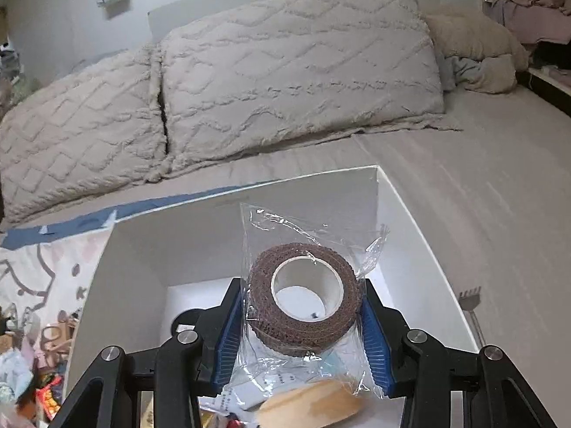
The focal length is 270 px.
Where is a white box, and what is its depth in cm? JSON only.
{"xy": [159, 259], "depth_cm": 26.1}
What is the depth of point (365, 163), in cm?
45.5
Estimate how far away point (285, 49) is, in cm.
49.2
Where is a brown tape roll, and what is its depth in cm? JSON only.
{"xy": [286, 335], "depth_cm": 8.7}
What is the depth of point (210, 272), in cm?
28.4
